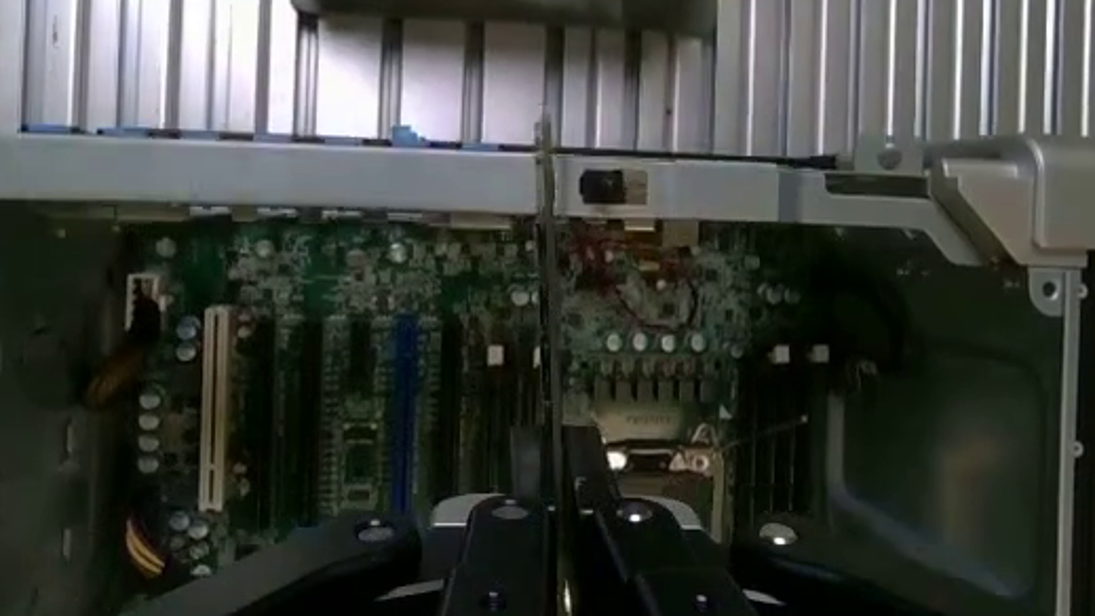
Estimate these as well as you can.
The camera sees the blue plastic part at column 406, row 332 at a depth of 0.370 m.
